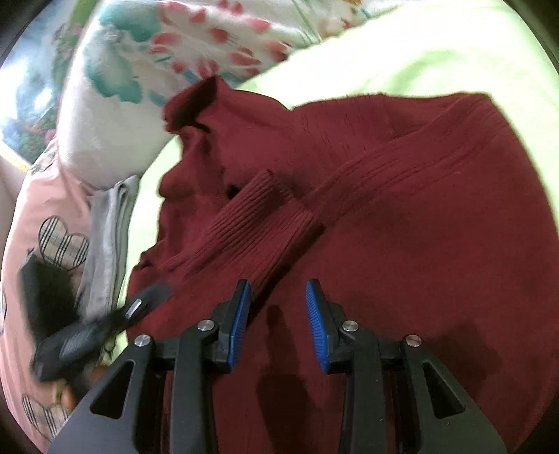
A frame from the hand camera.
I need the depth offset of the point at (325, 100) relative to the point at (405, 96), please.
Approx. 4.4 centimetres

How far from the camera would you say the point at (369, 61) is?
Approx. 16.3 centimetres

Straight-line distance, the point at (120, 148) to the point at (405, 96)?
Approx. 58.1 centimetres

